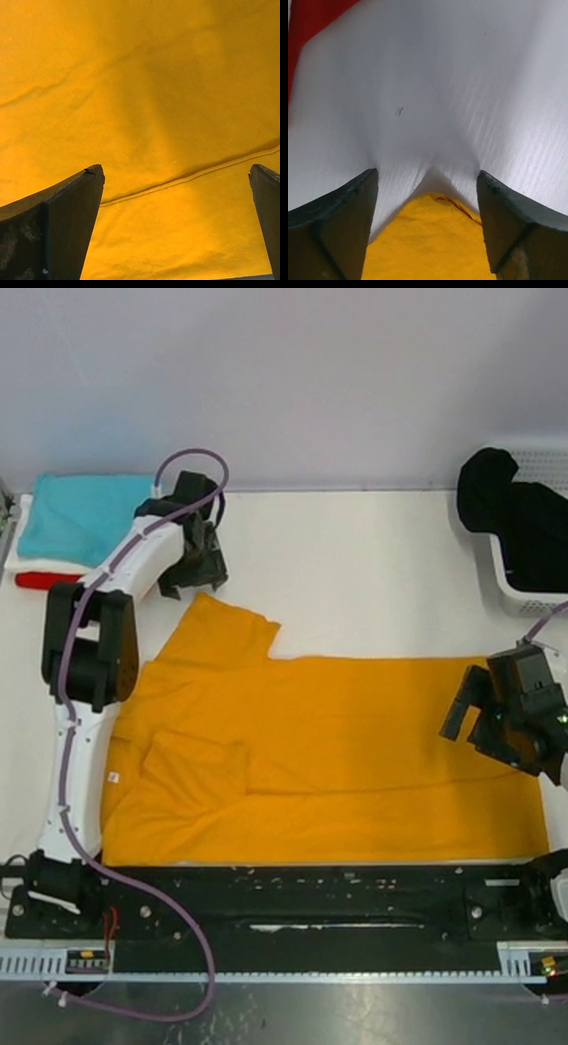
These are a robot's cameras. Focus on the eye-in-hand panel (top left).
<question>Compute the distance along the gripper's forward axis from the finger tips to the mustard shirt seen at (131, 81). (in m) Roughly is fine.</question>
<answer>about 0.09m</answer>
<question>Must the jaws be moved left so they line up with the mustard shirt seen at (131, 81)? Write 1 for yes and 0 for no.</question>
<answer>1</answer>
